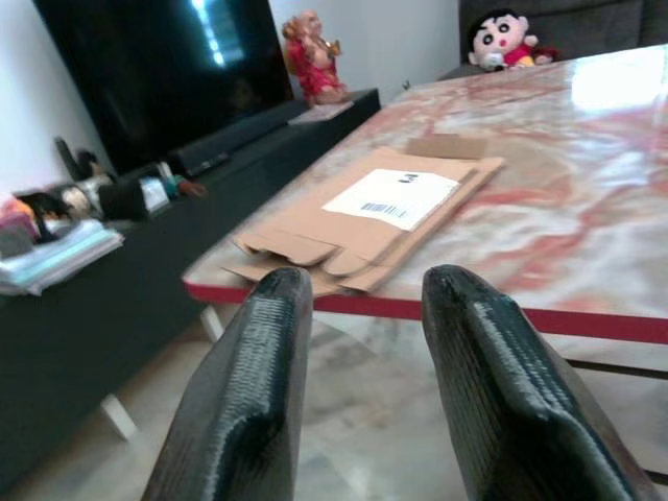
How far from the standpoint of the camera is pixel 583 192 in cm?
35.0

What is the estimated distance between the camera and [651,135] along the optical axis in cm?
42.5

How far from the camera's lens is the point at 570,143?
45.2 cm

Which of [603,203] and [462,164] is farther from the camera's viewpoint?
[462,164]

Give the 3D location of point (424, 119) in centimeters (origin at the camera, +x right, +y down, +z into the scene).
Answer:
(14.4, -21.7, 69.7)

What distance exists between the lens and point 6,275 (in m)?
0.805

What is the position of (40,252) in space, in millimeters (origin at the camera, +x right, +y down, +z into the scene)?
(-616, 4, 861)

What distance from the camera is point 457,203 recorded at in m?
0.376

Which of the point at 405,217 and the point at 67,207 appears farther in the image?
the point at 67,207

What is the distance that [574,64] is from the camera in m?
0.827

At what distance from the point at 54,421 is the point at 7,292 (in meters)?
0.294

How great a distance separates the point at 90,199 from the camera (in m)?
1.200

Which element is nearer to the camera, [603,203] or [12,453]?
[603,203]

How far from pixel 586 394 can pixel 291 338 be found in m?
0.043

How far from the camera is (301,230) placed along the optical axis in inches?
15.08

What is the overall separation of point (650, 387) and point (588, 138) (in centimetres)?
73.2

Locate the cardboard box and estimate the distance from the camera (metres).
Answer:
[376,209], 0.385 metres

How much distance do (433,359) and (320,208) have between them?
0.329 m
